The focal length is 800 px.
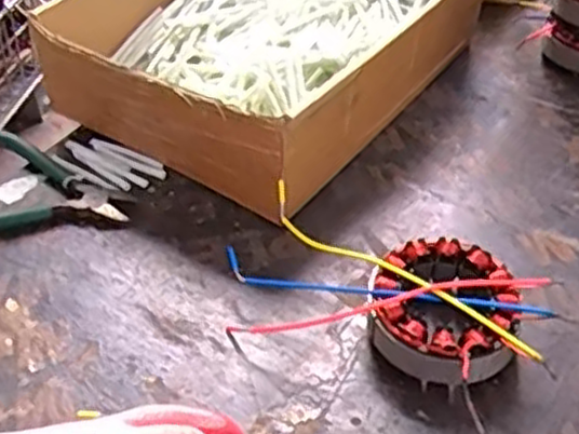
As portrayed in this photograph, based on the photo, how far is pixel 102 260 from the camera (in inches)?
20.99

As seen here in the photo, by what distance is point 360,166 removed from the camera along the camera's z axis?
0.607 m

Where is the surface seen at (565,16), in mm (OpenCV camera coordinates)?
(235, -170, 666)

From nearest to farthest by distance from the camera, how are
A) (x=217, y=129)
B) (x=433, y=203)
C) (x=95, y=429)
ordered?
(x=95, y=429)
(x=217, y=129)
(x=433, y=203)

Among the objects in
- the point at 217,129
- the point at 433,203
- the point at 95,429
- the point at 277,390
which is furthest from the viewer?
the point at 433,203

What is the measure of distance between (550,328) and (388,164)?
17.9 cm

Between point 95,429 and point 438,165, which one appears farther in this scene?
point 438,165

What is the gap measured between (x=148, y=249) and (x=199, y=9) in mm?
242

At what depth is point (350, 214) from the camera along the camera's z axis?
1.858ft

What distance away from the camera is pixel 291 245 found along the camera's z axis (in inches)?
21.28

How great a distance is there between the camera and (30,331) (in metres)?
0.489

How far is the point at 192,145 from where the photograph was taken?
0.547 metres

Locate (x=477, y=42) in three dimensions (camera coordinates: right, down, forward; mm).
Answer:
(177, -164, 737)

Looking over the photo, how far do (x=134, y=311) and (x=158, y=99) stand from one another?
0.459ft

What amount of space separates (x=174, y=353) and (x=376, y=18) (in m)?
0.340

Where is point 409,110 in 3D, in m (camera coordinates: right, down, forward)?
(0.099, -0.088, 0.652)

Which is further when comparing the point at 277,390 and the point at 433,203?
the point at 433,203

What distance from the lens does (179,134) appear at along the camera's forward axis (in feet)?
1.799

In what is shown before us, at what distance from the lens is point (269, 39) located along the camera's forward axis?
2.066 ft

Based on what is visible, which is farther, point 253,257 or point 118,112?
point 118,112

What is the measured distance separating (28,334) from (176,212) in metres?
0.129

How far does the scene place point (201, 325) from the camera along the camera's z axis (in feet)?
1.617

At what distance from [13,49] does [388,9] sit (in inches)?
35.62
